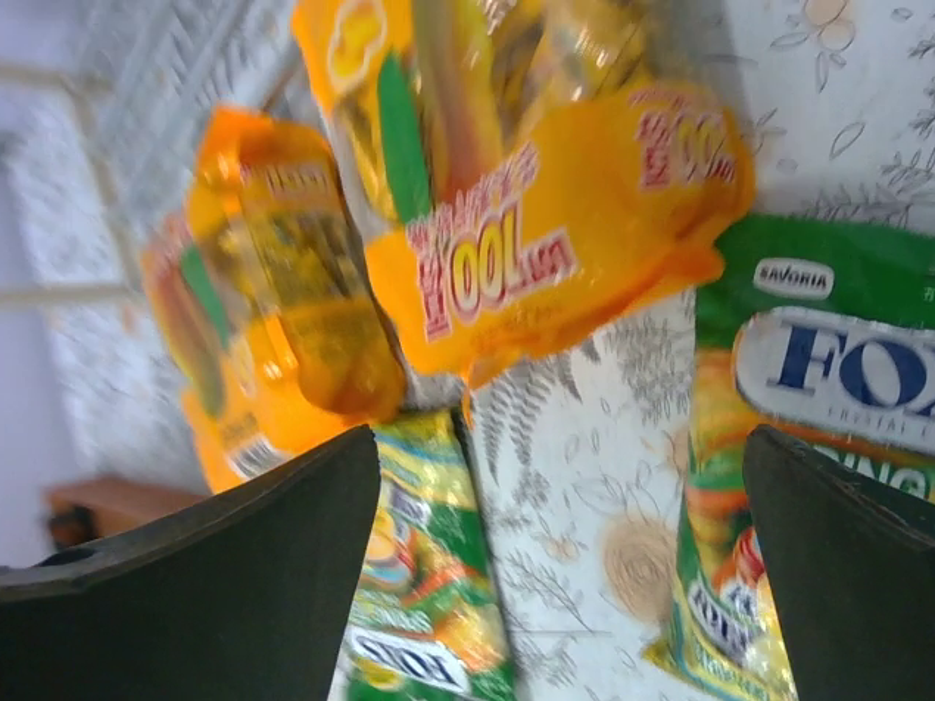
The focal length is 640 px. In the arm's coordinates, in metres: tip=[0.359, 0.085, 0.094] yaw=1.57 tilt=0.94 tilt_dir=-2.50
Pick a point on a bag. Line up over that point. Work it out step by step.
Bag: pixel (473, 92)
Where the gripper would land: (699, 390)
Offset right in the image ≈ -0.051 m
Offset up in the image ≈ 0.089 m
Image right, in the arm's axes = (cos(yaw), sin(yaw)) = (cos(1.57), sin(1.57)) = (0.001, 1.000)
Image up, in the arm's axes = (-sin(yaw), cos(yaw)) = (-1.000, 0.001)
Move = offset right × image right + offset up × image up = -0.051 × (0.001, 1.000) + 0.089 × (-1.000, 0.001) = (-0.089, -0.051) m
New position = tip + move = (0.359, 0.085) + (-0.089, -0.051) = (0.270, 0.034) m
Distance to move = √((-0.089)² + (-0.051)²) = 0.103 m
Already lined up (within 0.02 m)? 0.103 ≥ 0.02, so no
